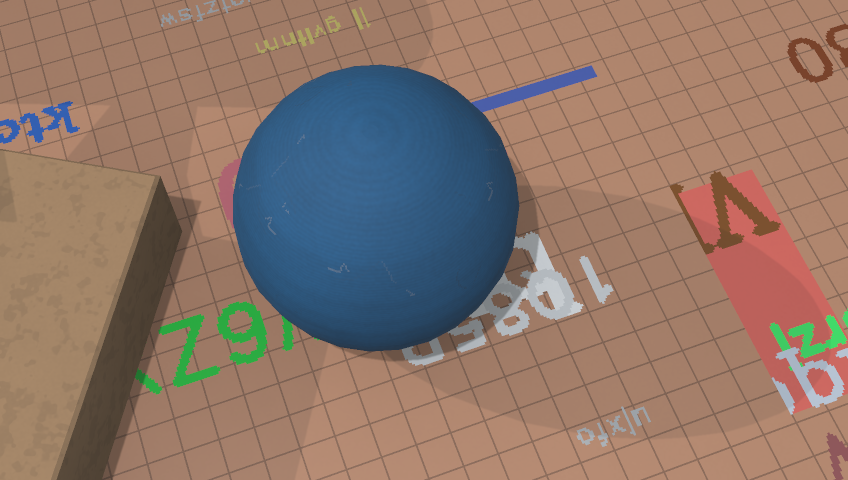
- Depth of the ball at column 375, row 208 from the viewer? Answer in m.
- I'd say 0.223 m.
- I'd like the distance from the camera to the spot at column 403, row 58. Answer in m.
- Looks like 0.308 m.
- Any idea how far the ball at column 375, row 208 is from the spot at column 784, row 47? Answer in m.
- My estimate is 0.142 m.
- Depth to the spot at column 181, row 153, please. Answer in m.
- The camera is 0.295 m from the spot at column 181, row 153.
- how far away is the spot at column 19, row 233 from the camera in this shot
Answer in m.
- The spot at column 19, row 233 sits about 0.253 m away.
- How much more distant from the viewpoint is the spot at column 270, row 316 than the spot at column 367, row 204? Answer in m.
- By about 0.052 m.
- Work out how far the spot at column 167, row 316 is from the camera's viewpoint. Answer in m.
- Somewhere near 0.275 m.
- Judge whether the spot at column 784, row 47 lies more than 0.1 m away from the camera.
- yes
